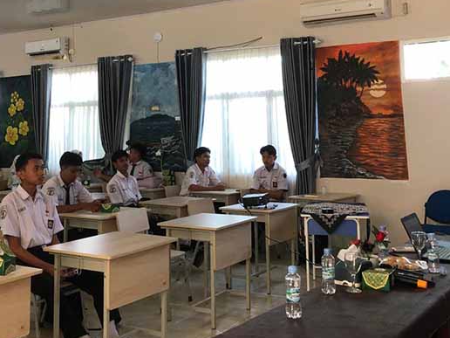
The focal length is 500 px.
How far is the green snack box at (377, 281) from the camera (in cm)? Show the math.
Opposite edges: (362, 279), (392, 279)
True size ≈ 14.6 cm
Size in pixels = 392 - 362 = 30 px
Depth = focal length * true size / size in pixels = 500 * 14.6 / 30 = 243.3 cm
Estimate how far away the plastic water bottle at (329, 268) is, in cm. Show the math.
Opposite edges: (327, 248), (328, 295)
True size ≈ 22.4 cm
Size in pixels = sqrt((328 - 327)^2 + (295 - 248)^2) = 47 px
Depth = focal length * true size / size in pixels = 500 * 22.4 / 47 = 238.3 cm
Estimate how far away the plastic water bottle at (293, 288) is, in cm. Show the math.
Opposite edges: (291, 265), (293, 319)
True size ≈ 22.1 cm
Size in pixels = sqrt((293 - 291)^2 + (319 - 265)^2) = 54 px
Depth = focal length * true size / size in pixels = 500 * 22.1 / 54 = 204.6 cm
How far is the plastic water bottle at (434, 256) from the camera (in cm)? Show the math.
Opposite edges: (430, 233), (434, 273)
True size ≈ 22.6 cm
Size in pixels = sqrt((434 - 430)^2 + (273 - 233)^2) = 40 px
Depth = focal length * true size / size in pixels = 500 * 22.6 / 40 = 282.5 cm
